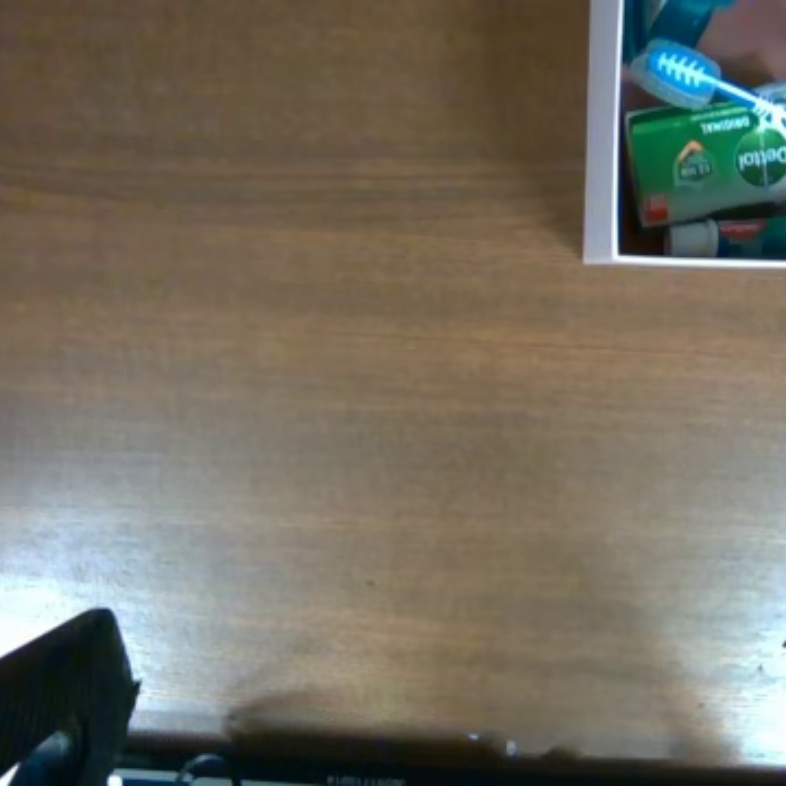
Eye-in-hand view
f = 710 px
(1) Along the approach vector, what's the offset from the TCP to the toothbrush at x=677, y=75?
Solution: 27.1 cm.
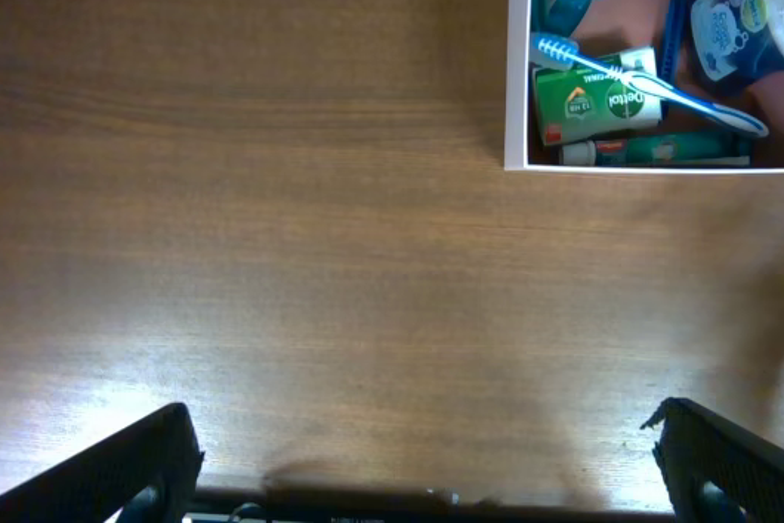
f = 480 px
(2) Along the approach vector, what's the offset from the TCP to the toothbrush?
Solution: 28.1 cm.
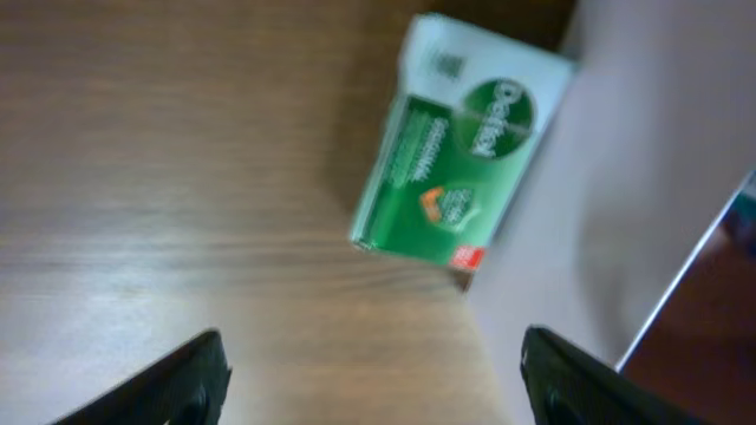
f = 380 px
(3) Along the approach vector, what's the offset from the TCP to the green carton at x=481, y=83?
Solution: 6.1 cm.
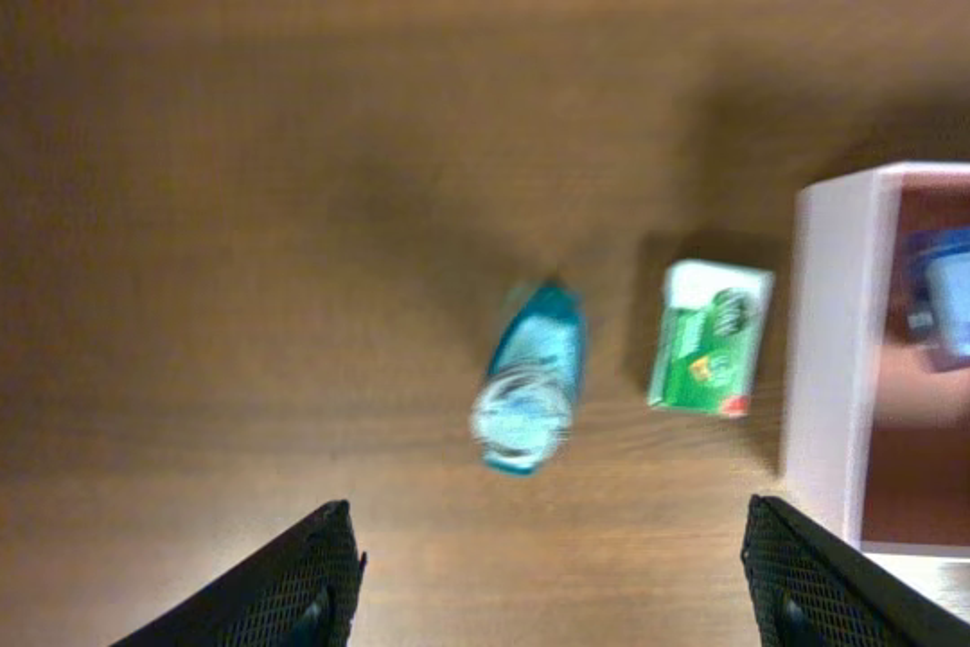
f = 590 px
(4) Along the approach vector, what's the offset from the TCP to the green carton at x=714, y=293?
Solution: 24.4 cm.
